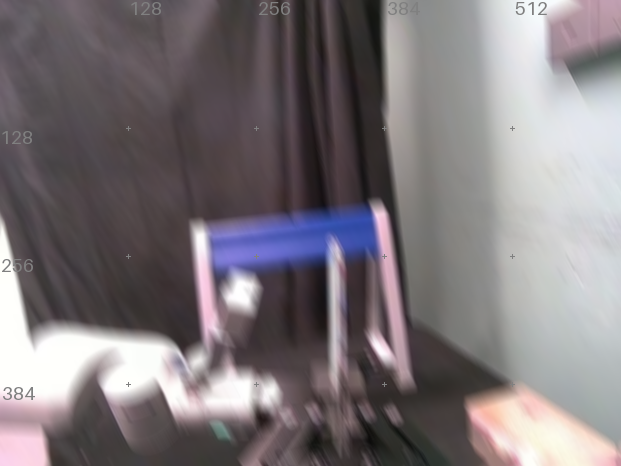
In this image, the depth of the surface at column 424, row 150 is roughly 1200 millimetres.
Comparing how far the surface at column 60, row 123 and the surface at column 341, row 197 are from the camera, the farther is the surface at column 60, row 123.
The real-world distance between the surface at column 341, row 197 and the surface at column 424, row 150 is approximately 416 millimetres.
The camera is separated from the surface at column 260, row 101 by 1159 millimetres.
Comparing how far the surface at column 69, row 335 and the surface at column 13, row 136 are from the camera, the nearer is the surface at column 69, row 335.
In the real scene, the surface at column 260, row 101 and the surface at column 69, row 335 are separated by 915 millimetres, point to point.
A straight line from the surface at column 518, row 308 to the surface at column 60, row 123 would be 1464 millimetres long.
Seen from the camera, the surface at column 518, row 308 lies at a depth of 907 millimetres.
